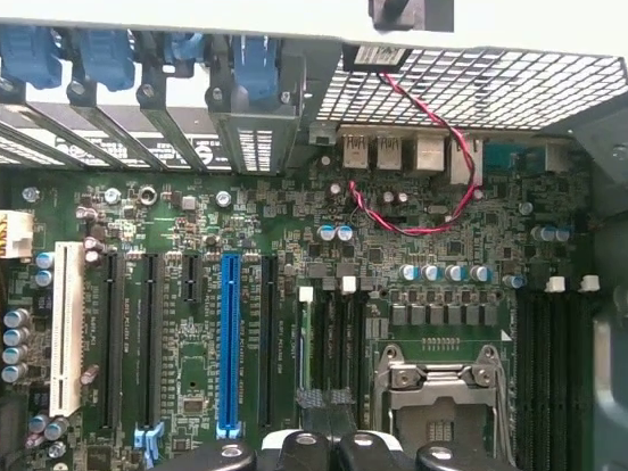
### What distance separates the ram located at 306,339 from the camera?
21.3 cm, roughly.

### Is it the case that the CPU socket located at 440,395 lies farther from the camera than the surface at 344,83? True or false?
true

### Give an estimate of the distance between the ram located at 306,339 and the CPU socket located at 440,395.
Close to 8.5 cm.

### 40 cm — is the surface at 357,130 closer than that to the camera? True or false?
true

